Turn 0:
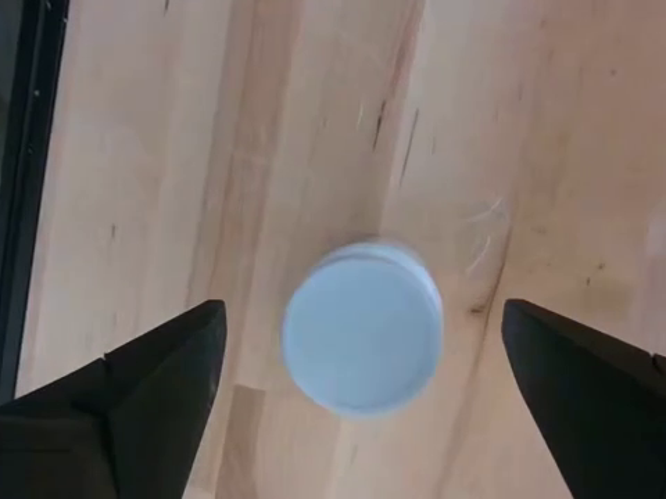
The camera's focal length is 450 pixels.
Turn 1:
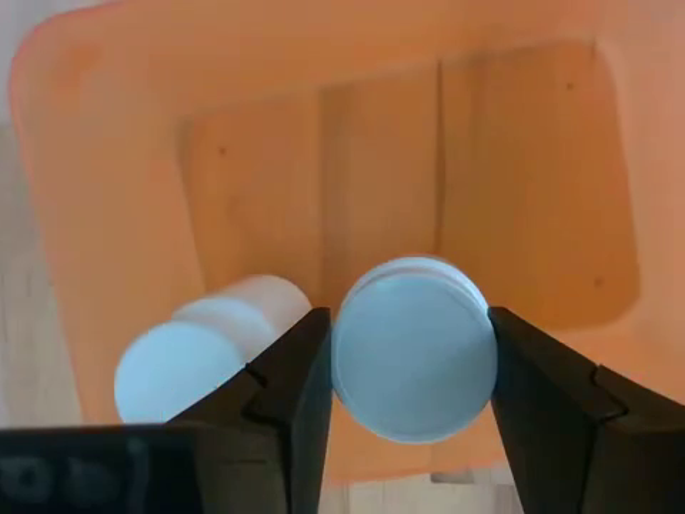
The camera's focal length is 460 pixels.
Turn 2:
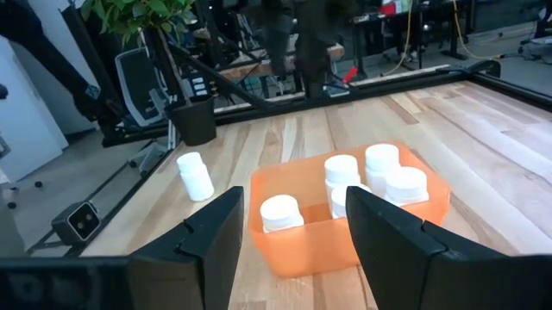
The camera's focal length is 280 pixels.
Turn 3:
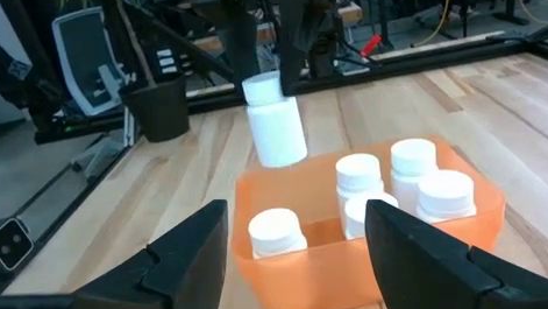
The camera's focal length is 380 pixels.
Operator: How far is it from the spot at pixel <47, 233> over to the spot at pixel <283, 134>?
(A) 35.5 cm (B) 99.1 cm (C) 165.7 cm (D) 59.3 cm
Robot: (A) 35.5 cm
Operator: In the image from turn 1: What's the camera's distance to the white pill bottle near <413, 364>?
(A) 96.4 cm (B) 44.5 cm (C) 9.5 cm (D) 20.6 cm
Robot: (C) 9.5 cm
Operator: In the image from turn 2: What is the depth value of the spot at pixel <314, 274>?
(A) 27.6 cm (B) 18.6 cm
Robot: (A) 27.6 cm
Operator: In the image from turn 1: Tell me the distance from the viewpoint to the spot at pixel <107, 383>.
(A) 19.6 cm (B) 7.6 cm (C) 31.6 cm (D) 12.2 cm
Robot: (A) 19.6 cm
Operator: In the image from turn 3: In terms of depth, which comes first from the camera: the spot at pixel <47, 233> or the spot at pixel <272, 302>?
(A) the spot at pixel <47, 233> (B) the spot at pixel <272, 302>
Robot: (B) the spot at pixel <272, 302>
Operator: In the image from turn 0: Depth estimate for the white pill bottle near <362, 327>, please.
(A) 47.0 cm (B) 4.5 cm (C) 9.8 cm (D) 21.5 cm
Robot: (C) 9.8 cm
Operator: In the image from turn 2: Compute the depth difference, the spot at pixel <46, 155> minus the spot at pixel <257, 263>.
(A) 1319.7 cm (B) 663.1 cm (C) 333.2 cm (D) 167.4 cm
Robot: (C) 333.2 cm
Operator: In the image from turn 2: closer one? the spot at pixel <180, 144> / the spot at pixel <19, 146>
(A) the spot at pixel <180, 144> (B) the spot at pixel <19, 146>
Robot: (A) the spot at pixel <180, 144>
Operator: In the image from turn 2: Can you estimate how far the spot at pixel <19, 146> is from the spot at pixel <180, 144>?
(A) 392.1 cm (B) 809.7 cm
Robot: (A) 392.1 cm
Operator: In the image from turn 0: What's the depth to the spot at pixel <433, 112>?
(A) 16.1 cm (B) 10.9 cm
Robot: (A) 16.1 cm
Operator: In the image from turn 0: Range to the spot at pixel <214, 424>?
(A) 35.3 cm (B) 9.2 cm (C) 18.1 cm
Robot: (C) 18.1 cm
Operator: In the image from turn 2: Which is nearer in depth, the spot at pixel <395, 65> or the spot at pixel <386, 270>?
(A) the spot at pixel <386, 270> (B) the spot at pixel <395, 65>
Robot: (A) the spot at pixel <386, 270>
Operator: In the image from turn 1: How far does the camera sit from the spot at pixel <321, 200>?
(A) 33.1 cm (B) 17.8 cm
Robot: (B) 17.8 cm
